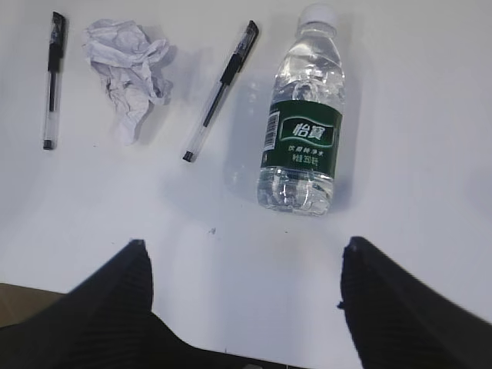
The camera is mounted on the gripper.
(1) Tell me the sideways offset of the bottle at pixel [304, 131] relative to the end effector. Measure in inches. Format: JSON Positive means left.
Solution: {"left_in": -1.9}
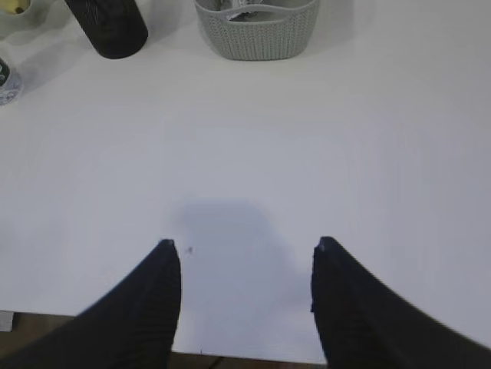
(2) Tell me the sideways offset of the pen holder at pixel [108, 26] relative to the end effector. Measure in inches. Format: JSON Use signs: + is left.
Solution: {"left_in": 6.4}
